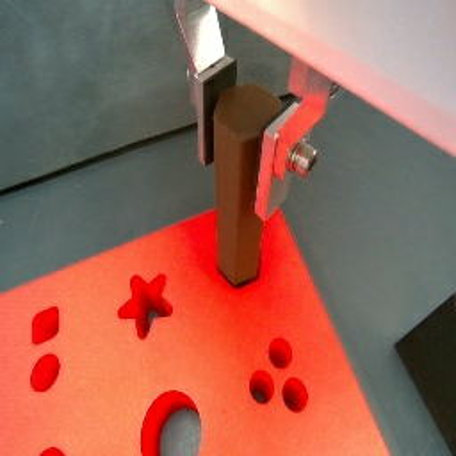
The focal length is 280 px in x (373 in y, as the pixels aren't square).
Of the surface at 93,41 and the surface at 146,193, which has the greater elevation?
surface at 93,41
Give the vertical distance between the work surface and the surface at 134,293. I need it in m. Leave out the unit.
0.045
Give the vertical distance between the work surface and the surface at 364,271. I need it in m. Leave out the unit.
0.000
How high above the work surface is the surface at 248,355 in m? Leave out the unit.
0.049
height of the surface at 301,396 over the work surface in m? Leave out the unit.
0.042
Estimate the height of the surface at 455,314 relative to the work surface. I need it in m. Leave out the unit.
0.067
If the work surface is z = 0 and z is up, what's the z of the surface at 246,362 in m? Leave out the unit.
0.049
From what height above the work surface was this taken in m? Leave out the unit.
0.229
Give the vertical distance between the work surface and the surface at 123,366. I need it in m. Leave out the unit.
0.049
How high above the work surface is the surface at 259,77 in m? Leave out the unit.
0.019
